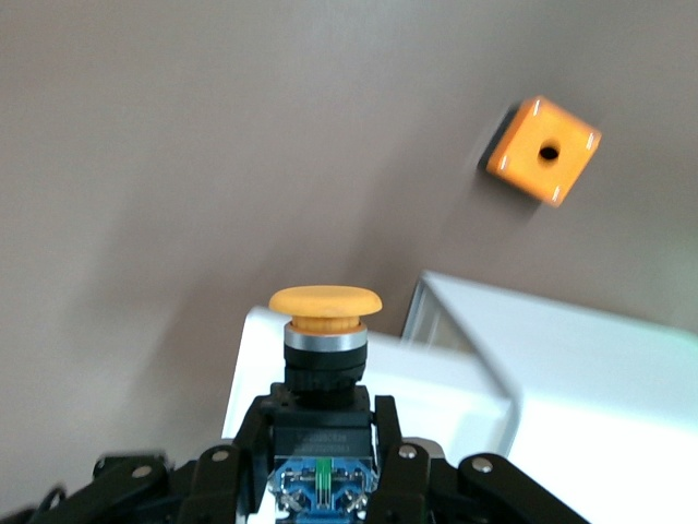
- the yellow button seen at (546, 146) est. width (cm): 8.6
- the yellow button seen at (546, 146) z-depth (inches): 16.4
